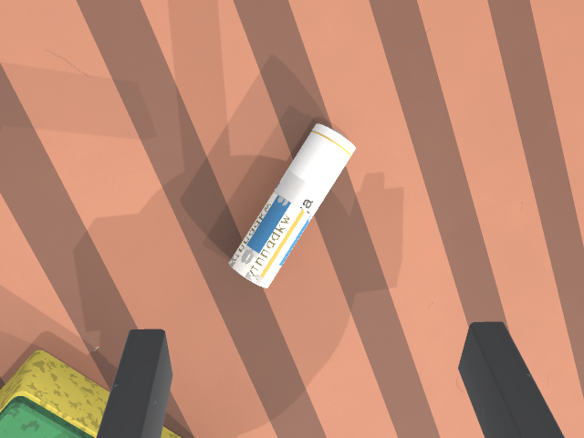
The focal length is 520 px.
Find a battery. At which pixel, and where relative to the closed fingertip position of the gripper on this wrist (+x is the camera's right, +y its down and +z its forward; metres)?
[292, 205], offset (-0.006, -0.036, 0.071)

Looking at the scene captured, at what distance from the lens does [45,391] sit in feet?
0.572

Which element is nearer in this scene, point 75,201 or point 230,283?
point 75,201

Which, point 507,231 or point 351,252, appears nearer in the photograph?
point 351,252

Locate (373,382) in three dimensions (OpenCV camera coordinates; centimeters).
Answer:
(3.8, 7.6, 24.1)

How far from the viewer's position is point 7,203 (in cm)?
18.4

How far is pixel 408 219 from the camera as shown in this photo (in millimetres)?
229

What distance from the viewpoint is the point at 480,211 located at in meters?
0.239

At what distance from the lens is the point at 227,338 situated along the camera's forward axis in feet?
0.712

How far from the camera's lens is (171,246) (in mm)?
203

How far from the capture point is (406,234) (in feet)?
0.757

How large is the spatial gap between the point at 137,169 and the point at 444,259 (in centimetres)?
14.1

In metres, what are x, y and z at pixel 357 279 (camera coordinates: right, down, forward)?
(0.029, 0.027, 0.228)

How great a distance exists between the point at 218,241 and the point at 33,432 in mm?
90

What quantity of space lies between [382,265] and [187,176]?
0.308 ft

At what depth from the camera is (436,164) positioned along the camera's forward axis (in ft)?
0.748

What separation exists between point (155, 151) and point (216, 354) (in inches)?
3.44

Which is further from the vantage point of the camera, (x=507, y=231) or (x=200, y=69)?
(x=507, y=231)
